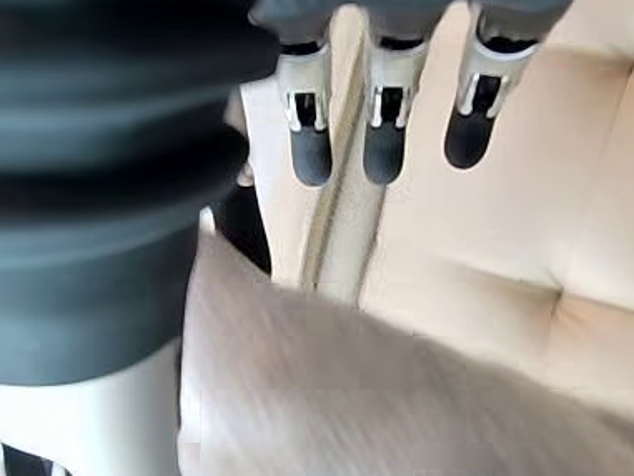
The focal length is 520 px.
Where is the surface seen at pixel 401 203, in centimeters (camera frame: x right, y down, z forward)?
(9.4, -3.7, 60.0)

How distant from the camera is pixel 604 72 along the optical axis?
525mm

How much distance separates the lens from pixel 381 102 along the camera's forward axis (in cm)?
17.1

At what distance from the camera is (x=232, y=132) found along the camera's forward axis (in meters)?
0.07

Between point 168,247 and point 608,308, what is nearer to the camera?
point 168,247

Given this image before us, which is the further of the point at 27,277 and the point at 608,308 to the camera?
the point at 608,308

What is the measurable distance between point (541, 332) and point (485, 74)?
0.42 meters

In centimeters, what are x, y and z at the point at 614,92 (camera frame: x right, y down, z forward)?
(27.4, -13.3, 52.0)

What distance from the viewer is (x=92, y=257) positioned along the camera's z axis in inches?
2.40

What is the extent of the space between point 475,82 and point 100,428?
151 millimetres

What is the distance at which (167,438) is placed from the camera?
82 millimetres

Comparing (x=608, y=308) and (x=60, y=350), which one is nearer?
(x=60, y=350)

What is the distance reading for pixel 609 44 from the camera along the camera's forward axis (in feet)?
1.72

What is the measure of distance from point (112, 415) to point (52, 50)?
4.8cm

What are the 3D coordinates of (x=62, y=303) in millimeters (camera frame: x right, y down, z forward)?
(-32, 8, 63)

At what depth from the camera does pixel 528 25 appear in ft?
0.43

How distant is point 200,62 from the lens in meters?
0.06

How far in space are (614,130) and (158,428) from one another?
54.6 centimetres

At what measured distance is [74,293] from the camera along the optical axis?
0.206 feet

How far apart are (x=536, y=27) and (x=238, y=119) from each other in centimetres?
7.8
